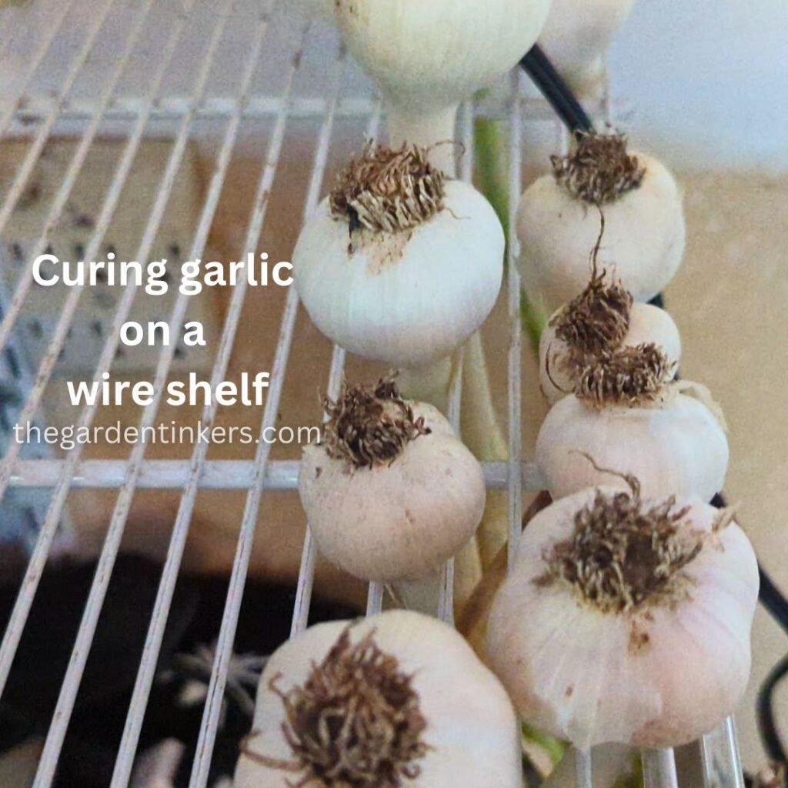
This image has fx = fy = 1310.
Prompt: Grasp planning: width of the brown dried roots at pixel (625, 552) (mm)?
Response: 40 millimeters

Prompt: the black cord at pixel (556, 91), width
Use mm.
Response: 8 millimeters

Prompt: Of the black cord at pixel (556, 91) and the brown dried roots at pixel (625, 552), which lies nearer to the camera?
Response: the brown dried roots

